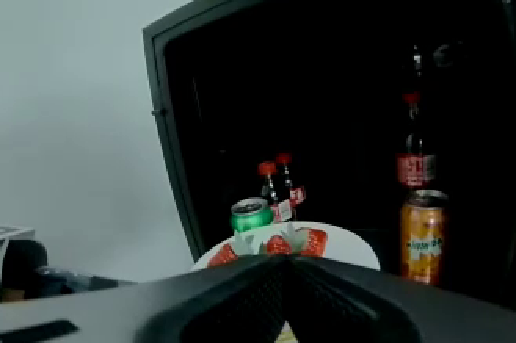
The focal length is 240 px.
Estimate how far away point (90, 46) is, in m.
0.41
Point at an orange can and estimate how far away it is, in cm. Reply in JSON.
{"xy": [424, 235], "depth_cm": 23.7}
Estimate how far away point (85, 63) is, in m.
0.40
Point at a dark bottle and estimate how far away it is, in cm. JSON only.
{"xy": [417, 144], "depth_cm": 28.8}
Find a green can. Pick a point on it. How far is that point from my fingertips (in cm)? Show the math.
Where the fingertips would meet: at (275, 255), depth ≈ 10.7 cm
Green can: at (250, 215), depth ≈ 30.1 cm
Ahead = object depth - fingertip depth = 30.1 - 10.7 = 19.4 cm
Right of the fingertips ≈ -4.5 cm
Down from the fingertips ≈ 4.1 cm
Distance = √(ahead² + right² + down²) = √(19.4² + (-4.5)² + 4.1²) = 20.3 cm
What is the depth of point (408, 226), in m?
0.25
